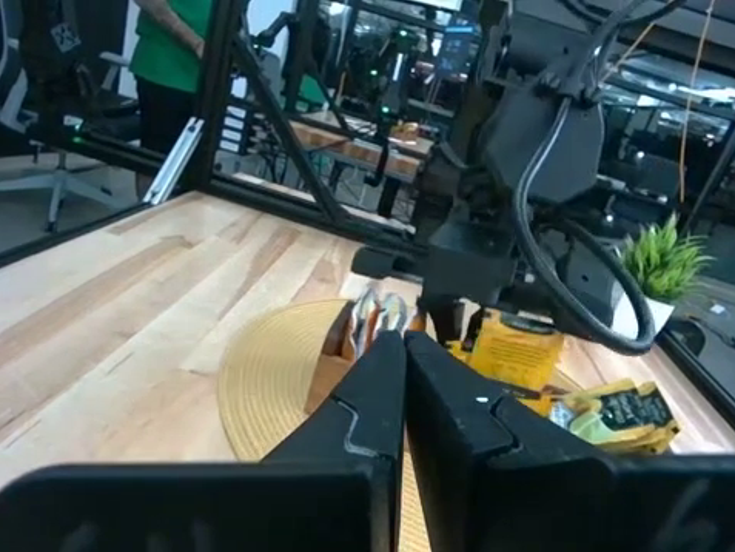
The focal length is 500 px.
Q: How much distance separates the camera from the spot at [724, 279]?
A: 4214 millimetres.
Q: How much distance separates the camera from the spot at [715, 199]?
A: 4093 millimetres.
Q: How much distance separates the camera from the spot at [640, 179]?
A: 4001 millimetres.
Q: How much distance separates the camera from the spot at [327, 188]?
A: 759 millimetres.
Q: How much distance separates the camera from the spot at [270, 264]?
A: 591 millimetres.
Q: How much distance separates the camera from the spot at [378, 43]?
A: 3050 millimetres.
